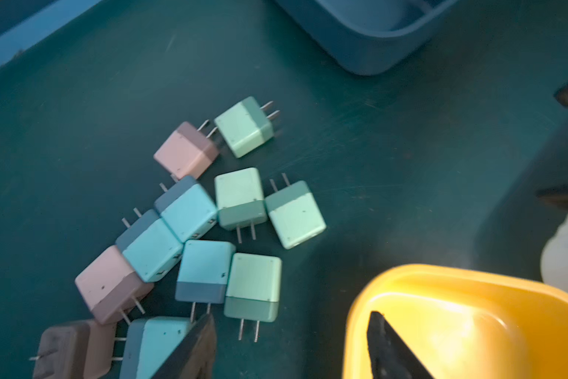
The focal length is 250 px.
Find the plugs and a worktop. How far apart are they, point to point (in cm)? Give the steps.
Plugs: pixel (187, 209), depth ≈ 21.2 cm
Worktop: pixel (402, 165), depth ≈ 24.3 cm
Difference across the image ≈ 19.9 cm
Depth difference = 24.3 - 21.2 = 3.1 cm
Total distance = sqrt(difference across the image^2 + depth difference^2) = sqrt(19.9^2 + 3.1^2) = 20.1 cm
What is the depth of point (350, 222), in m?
0.228
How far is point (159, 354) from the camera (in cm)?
18.1
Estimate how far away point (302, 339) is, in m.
0.202
